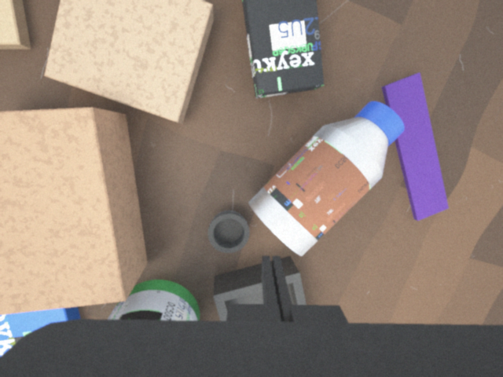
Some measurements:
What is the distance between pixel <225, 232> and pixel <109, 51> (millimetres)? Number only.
141
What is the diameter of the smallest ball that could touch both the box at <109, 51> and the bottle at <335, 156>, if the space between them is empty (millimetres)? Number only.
70
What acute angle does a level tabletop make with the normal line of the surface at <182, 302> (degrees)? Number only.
0
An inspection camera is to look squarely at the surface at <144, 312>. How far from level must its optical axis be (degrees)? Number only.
0
